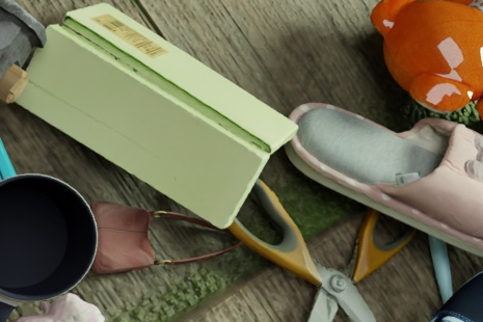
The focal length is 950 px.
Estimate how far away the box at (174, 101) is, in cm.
70.8
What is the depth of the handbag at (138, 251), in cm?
71.6
